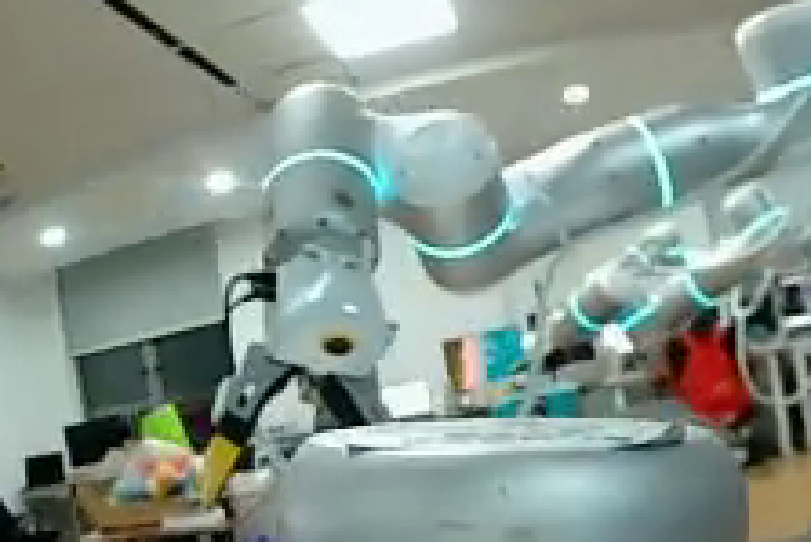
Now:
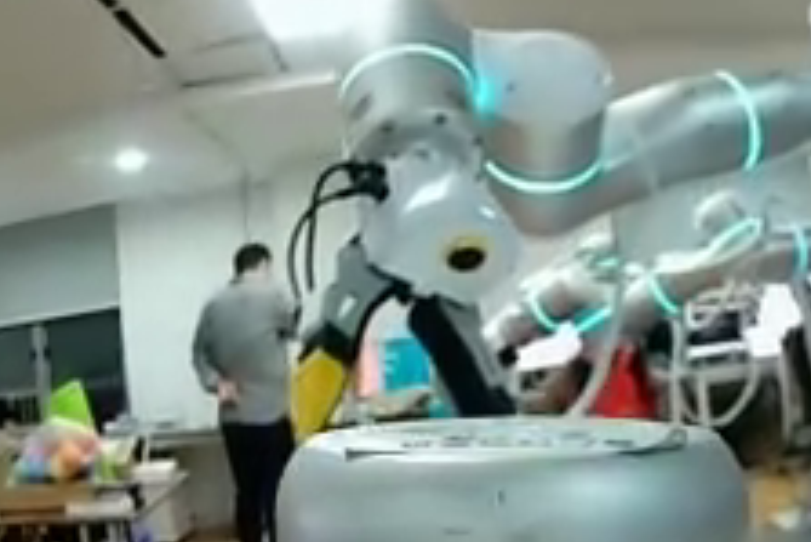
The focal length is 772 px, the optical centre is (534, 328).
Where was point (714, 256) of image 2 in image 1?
[739, 250]
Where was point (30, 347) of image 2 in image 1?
[142, 365]
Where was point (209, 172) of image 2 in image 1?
hidden
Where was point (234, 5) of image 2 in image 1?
[295, 30]
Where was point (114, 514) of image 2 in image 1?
[205, 525]
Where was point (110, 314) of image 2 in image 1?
[218, 328]
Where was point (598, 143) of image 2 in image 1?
[501, 207]
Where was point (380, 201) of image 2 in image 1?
[270, 303]
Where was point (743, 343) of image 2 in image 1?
out of view
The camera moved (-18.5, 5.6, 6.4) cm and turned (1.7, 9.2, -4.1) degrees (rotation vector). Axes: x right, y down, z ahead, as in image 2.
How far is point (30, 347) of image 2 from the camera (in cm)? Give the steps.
Same point in image 1: (142, 365)
Lens distortion: too large to triangulate
Depth by eye ≈ 444.9 cm
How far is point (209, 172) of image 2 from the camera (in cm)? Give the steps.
Same point in image 1: hidden, so can't triangulate
Depth by eye ≈ 463.0 cm
